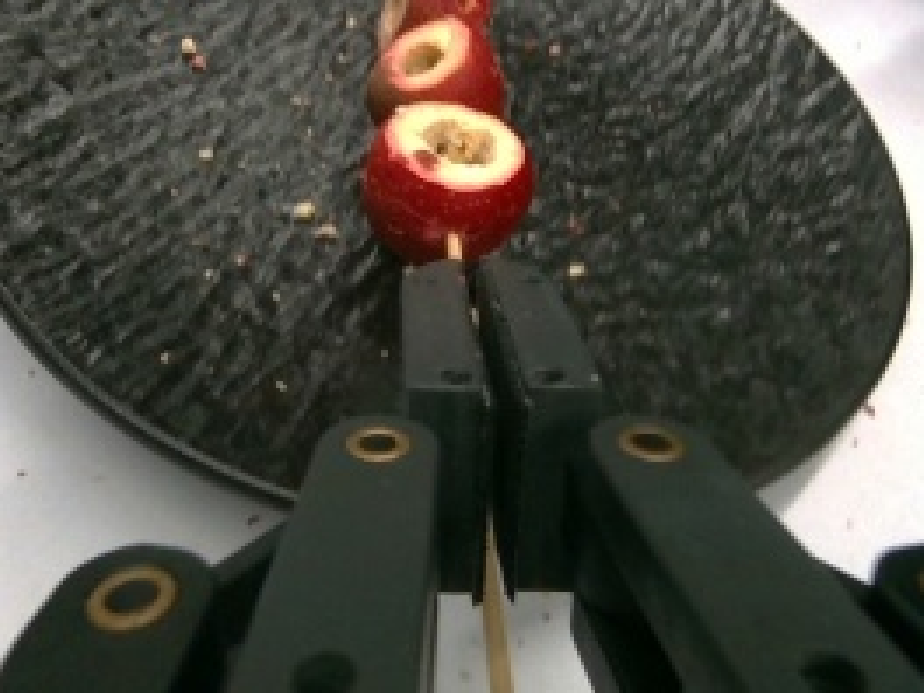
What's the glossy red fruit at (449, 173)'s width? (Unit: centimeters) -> 2.9 centimeters wide.
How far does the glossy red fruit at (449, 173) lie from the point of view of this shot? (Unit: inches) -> Somewhere near 4.6 inches.
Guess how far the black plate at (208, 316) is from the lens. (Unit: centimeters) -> About 13.4 centimeters from the camera.
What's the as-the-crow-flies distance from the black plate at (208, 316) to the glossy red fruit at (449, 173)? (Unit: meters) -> I'd say 0.050 meters.
